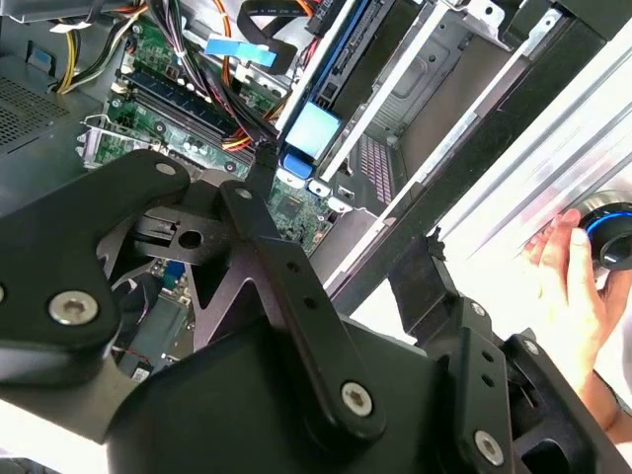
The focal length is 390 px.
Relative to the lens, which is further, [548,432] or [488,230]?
[488,230]

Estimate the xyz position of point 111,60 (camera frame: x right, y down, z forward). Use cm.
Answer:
(-18.2, -15.6, 34.7)

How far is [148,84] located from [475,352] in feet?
1.116

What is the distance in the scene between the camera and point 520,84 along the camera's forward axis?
17.6 centimetres

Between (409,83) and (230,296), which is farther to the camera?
(409,83)

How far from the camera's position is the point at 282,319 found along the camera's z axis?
2.88 inches

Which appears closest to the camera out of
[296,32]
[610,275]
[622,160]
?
[296,32]

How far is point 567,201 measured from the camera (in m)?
0.389

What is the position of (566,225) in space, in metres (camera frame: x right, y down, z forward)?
(0.246, -0.009, 0.378)

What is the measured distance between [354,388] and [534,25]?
17.8cm

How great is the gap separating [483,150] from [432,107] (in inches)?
5.59

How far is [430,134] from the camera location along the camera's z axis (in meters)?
0.293

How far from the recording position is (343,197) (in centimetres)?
24.0

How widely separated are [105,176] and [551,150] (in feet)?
1.282

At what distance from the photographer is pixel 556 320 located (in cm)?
40.9

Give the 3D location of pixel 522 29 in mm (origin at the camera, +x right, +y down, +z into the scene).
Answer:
(91, -90, 169)

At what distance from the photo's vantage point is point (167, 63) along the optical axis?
1.111 ft

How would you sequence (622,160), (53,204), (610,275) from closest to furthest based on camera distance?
(53,204)
(622,160)
(610,275)

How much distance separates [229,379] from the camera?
6.3 cm

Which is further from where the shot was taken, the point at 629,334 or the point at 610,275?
the point at 629,334

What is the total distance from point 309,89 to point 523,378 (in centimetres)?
17.2

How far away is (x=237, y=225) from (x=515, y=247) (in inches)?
16.08

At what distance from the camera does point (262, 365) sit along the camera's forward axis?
0.068 metres
